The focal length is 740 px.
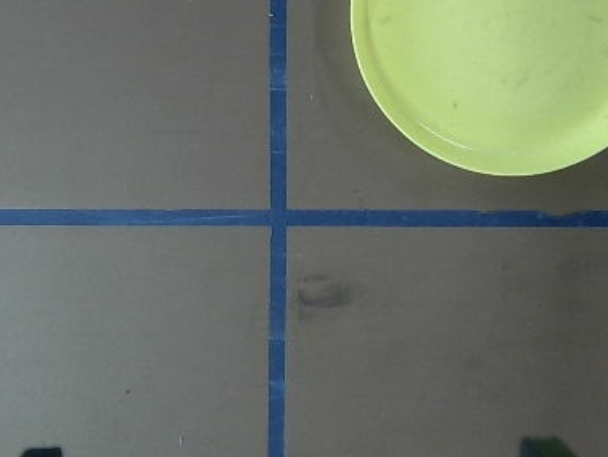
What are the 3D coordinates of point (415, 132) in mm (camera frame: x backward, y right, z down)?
(-433, 64, -55)

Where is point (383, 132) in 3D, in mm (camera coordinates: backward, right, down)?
(-446, 47, -57)

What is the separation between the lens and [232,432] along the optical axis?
0.473 metres

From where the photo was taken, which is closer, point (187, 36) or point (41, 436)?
point (187, 36)

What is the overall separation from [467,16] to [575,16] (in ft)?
0.201

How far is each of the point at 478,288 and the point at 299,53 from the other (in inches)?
7.01

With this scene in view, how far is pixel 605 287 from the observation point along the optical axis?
1.540ft

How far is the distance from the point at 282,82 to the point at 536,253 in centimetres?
18.4

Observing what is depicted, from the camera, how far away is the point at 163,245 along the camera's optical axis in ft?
1.478

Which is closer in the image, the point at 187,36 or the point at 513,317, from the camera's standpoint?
the point at 187,36

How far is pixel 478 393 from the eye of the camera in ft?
1.564

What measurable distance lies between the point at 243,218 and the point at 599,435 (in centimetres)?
25.7

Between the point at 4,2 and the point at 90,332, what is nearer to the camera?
the point at 4,2

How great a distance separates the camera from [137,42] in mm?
429

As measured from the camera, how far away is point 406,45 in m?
0.434

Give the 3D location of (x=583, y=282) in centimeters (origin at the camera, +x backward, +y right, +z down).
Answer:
(-46.8, 16.7, 3.2)

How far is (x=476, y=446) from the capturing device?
482 millimetres

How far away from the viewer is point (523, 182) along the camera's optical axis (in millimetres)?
456

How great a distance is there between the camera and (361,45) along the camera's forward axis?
0.424m

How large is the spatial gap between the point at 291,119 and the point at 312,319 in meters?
0.123

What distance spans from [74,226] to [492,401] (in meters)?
0.279
